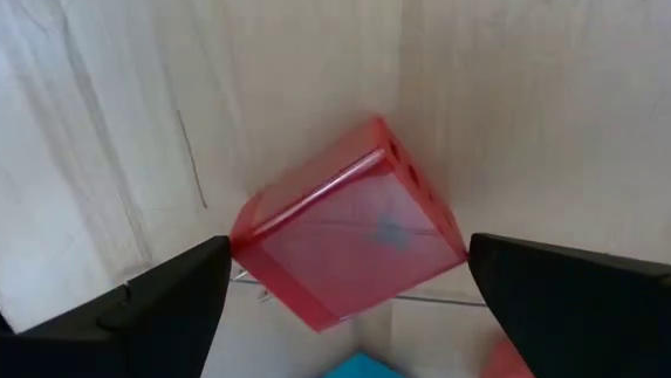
Input: what is the distance from camera to pixel [246, 39] minus the distance to pixel [613, 283]
Use centimetres. Return JSON.
Output: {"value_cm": 3.9}
Input: Tell me the distance from the viewpoint to pixel [211, 163]. Use centimetres. Return JSON.
Output: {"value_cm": 12.7}
Input: What distance separates pixel [41, 95] from the camera, in centimetres? Return JSON.
Output: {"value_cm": 11.8}
Input: Tell me the distance between pixel [293, 306] and pixel [211, 163]. Use centimetres. Return JSON.
Output: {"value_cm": 5.4}
